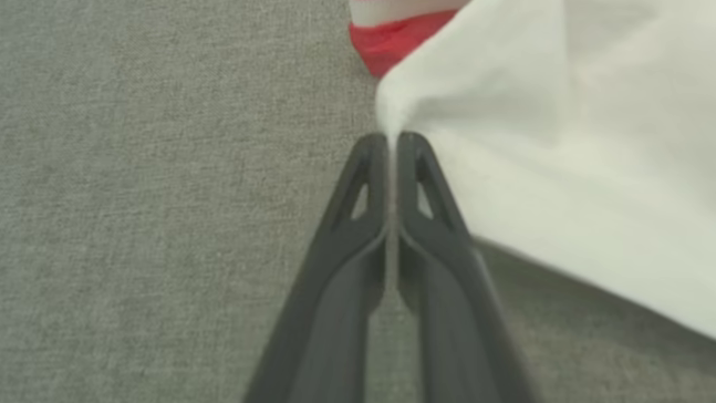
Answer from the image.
1. Given the point at (x=313, y=49) and the point at (x=541, y=350), return the one closer to the camera.
point at (x=541, y=350)
2. Does the point at (x=176, y=144) or the point at (x=132, y=306) sit farther from the camera?
point at (x=176, y=144)
3. Range to the point at (x=206, y=109)? (Unit: cm) Leave out the unit.
16.7
4. Quick one: the point at (x=390, y=361) or the point at (x=86, y=161), which is farther out from the camera?
point at (x=86, y=161)
5. Next, the distance between the point at (x=313, y=49) and the point at (x=86, y=161). (Unit: cm) Leave out the unit.
7.8
